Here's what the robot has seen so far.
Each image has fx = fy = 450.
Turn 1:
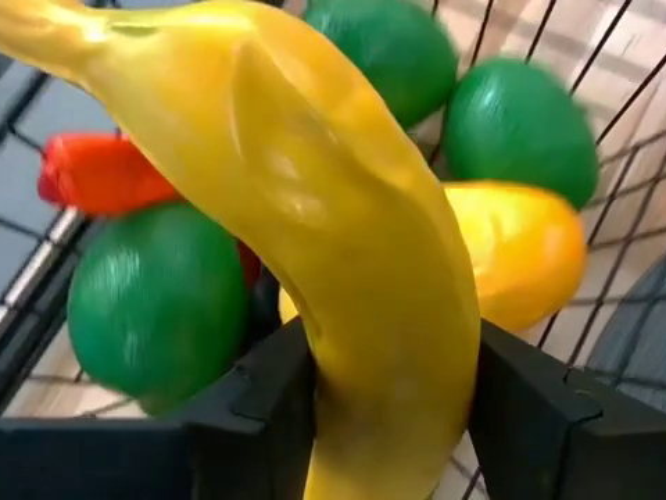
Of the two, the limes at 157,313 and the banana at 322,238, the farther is the limes.
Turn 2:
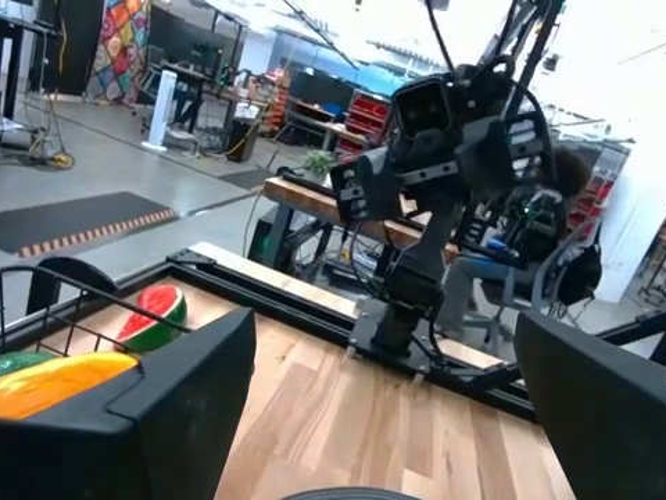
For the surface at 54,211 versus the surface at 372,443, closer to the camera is the surface at 372,443.
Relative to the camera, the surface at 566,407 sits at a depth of 0.084 m.
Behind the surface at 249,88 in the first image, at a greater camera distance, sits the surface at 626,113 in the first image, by 0.189 m.
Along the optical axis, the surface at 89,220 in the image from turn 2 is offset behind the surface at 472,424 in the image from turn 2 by 2.404 m.
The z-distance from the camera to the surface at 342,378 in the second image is 0.610 m.
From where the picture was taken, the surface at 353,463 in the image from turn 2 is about 0.467 m away.
